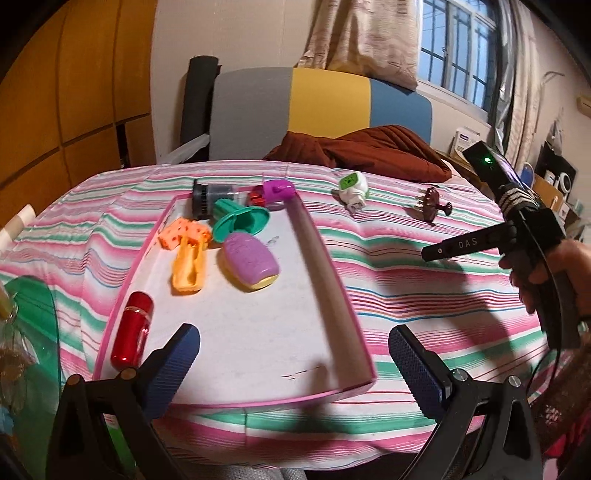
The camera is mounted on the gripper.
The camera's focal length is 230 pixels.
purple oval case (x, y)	(251, 261)
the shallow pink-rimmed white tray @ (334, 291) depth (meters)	0.184
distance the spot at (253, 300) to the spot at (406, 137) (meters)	0.706
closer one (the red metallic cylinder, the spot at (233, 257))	red metallic cylinder
